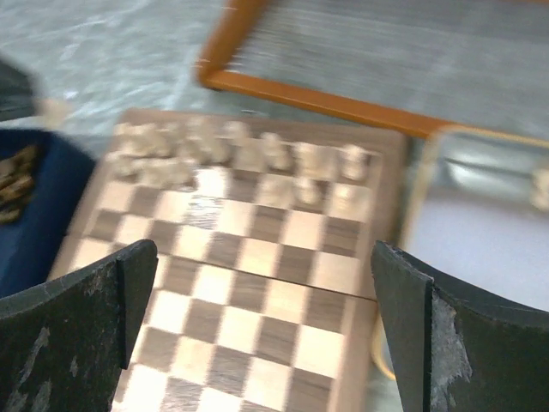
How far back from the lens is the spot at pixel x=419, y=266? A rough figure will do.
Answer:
In camera coordinates, the spot at pixel x=419, y=266 has a depth of 11 centimeters.
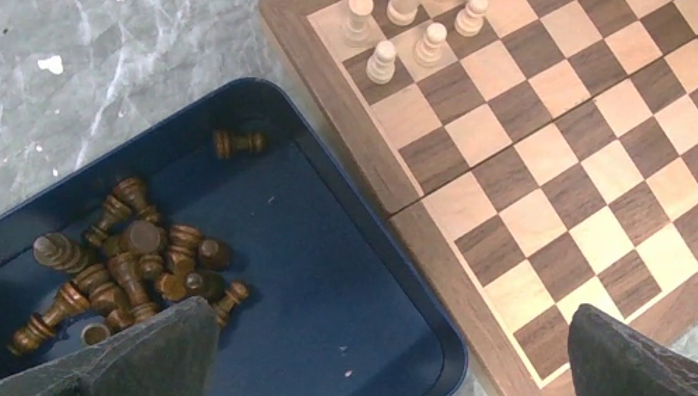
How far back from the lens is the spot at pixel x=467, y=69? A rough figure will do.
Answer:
In camera coordinates, the spot at pixel x=467, y=69 has a depth of 35 centimeters.
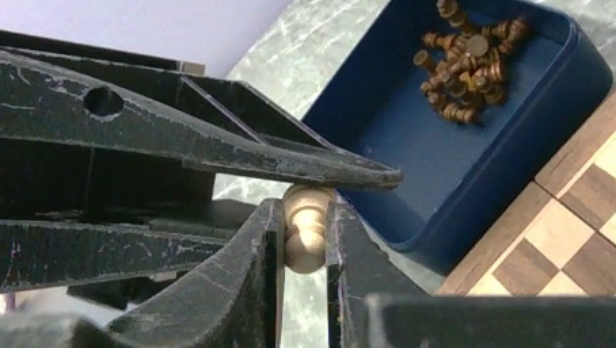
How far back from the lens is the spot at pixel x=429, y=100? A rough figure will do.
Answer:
In camera coordinates, the spot at pixel x=429, y=100 has a depth of 46 centimeters.
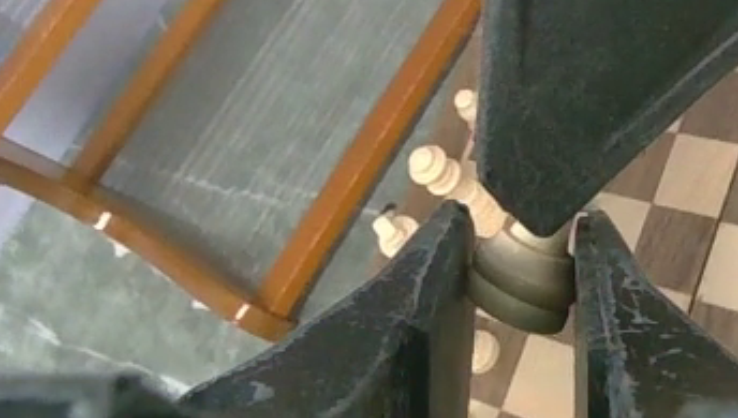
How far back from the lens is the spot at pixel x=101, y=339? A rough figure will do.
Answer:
In camera coordinates, the spot at pixel x=101, y=339 has a depth of 53 centimeters.
